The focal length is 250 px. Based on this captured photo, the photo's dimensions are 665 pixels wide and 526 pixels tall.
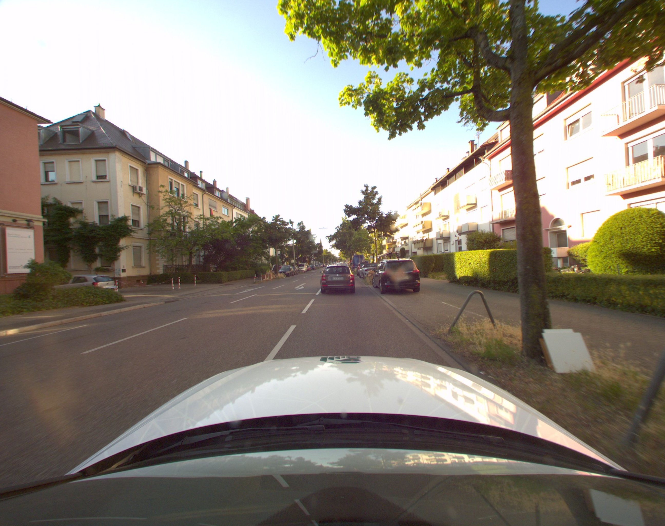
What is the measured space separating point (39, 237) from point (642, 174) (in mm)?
32604

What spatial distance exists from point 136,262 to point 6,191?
996 cm

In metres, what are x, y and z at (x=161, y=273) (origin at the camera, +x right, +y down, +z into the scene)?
(-16.90, 1.17, 23.90)

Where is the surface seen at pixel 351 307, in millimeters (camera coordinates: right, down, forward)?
(497, 1548, 8474)

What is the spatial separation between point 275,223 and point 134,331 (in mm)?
26431

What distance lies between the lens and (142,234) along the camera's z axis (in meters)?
23.9

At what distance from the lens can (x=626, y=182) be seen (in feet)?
38.0

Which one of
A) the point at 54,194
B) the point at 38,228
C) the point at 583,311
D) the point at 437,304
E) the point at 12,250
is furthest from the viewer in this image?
the point at 54,194

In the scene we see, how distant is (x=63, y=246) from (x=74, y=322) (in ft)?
64.1

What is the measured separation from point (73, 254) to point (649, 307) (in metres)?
33.8

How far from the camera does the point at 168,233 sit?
83.3ft

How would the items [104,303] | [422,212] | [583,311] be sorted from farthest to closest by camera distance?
[422,212], [104,303], [583,311]

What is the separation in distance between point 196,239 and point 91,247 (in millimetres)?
7862

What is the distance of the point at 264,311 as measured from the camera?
311 inches

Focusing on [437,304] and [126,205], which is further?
[126,205]

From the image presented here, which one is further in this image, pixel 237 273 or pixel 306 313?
pixel 237 273

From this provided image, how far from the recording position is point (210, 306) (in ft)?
30.9

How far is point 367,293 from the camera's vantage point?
12.0m

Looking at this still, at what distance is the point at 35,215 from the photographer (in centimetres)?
1549

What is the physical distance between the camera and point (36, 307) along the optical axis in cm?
1015

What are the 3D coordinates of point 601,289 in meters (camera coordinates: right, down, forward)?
(6.97, 0.72, 6.56)

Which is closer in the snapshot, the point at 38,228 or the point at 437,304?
the point at 437,304

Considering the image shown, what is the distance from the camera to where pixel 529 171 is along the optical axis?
361 cm
